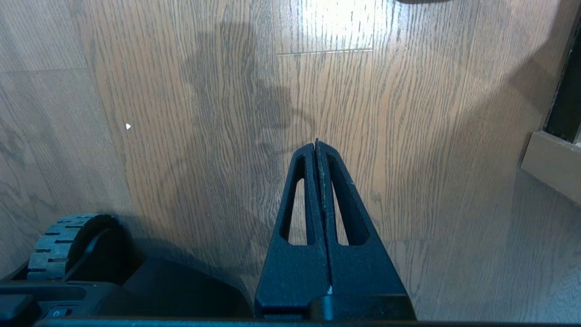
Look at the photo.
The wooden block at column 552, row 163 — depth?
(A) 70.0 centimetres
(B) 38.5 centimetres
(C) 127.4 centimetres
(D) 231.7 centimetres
B
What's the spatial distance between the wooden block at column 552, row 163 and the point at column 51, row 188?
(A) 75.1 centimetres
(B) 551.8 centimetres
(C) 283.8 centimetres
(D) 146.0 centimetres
A
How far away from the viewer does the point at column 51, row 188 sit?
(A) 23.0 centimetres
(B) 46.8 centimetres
B
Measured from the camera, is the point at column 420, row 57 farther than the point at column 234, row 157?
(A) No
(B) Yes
A
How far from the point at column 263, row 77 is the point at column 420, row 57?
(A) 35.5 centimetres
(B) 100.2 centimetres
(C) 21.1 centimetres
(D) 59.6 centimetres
C
